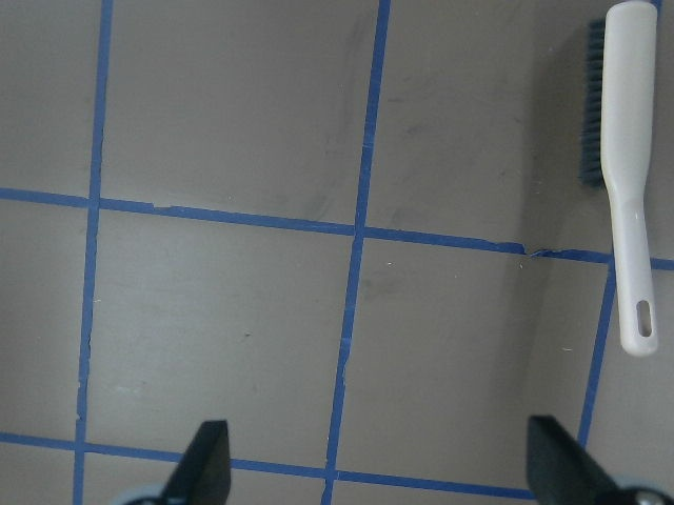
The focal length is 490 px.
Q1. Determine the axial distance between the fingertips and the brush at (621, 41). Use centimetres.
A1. 23.8

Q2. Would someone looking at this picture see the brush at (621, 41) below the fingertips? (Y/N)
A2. N

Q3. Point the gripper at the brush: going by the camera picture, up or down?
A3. up

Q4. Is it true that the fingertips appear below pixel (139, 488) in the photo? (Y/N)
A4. N

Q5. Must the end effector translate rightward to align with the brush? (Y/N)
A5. Y

